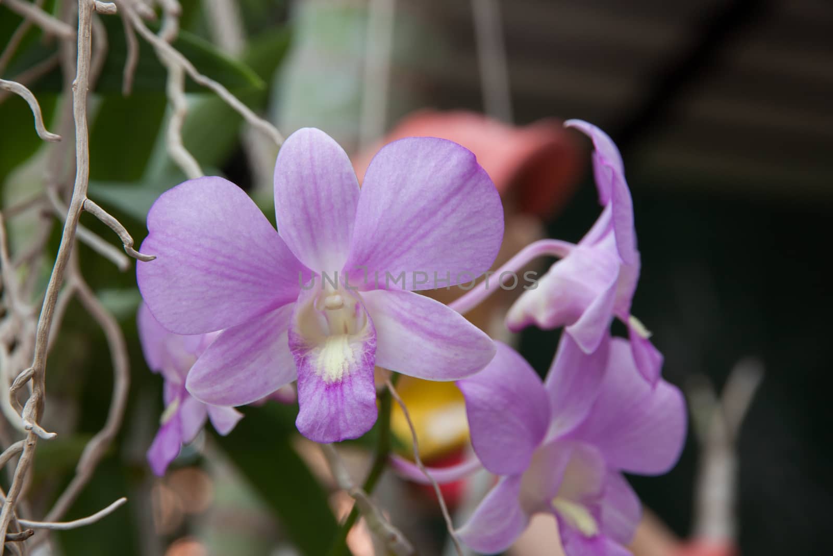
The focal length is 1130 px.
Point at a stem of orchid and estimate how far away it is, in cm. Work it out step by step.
Location: (512, 269)
Opposite edges: (452, 308), (570, 243)
Apparent size = sqrt((570 - 452)^2 + (308 - 243)^2) = 135 px
True size ≈ 2.9 cm
Distance = focal length * true size / apparent size = 1130 * 2.9 / 135 = 24.3 cm
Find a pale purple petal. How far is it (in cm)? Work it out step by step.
Location: (212, 259)
Opposite edges: (149, 212), (279, 306)
Apparent size = sqrt((279 - 149)^2 + (306 - 212)^2) = 160 px
True size ≈ 2.9 cm
Distance = focal length * true size / apparent size = 1130 * 2.9 / 160 = 20.5 cm
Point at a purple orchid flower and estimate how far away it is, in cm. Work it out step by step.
Location: (349, 266)
Opposite edges: (156, 316), (502, 233)
Apparent size = sqrt((502 - 156)^2 + (316 - 233)^2) = 356 px
True size ≈ 6.6 cm
Distance = focal length * true size / apparent size = 1130 * 6.6 / 356 = 20.9 cm
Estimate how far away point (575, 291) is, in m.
0.230
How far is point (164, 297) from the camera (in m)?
0.201
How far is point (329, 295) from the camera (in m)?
0.217
